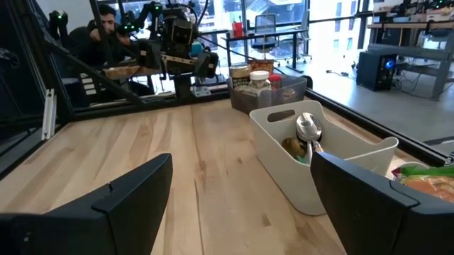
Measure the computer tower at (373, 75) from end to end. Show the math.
Physical span: about 49.8 cm
Endpoints: (371, 89), (379, 52)
Span in the image = sqrt((379 - 371)^2 + (89 - 52)^2) = 38 px
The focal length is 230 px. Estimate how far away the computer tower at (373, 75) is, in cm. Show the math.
Distance = focal length * physical span / span in the image = 230 * 49.8 / 38 = 301.4 cm
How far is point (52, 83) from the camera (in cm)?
64.7
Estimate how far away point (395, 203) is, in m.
0.062
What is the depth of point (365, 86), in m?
3.308
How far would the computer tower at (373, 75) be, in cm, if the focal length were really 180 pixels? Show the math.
Distance = focal length * physical span / span in the image = 180 * 49.8 / 38 = 235.9 cm
